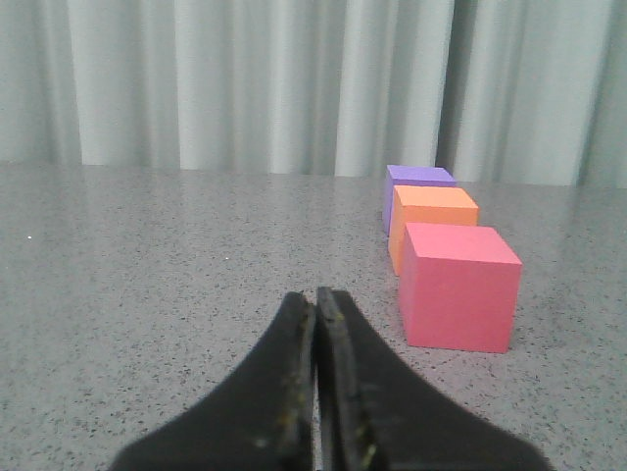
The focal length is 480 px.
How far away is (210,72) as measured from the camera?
68.5 cm

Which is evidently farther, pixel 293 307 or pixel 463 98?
pixel 463 98

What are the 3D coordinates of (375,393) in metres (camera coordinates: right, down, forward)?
(0.009, 0.027, 0.072)

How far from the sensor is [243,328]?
0.310m

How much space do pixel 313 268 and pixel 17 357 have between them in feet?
0.696

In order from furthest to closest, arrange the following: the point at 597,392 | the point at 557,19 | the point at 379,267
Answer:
the point at 557,19 → the point at 379,267 → the point at 597,392

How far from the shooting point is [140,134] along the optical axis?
0.728 metres

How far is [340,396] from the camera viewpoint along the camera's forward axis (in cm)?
8.3

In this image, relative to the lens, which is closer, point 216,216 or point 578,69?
point 216,216

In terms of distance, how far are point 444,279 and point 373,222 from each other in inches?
9.44

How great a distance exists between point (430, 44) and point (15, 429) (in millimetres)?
622

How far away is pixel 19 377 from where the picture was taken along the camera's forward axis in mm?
258

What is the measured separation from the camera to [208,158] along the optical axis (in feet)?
2.367

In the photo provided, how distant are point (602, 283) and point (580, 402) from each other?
0.577ft

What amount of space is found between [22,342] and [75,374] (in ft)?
0.173

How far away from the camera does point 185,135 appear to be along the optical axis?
698 millimetres

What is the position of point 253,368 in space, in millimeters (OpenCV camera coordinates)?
(-10, 26, 82)

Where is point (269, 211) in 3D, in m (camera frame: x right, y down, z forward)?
(-0.050, -0.002, 0.539)

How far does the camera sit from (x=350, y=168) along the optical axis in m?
0.710

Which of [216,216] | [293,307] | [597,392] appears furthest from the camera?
[216,216]

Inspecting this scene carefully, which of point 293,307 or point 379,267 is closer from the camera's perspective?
point 293,307

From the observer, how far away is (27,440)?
0.217m

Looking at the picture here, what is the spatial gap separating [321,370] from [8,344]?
0.847 ft
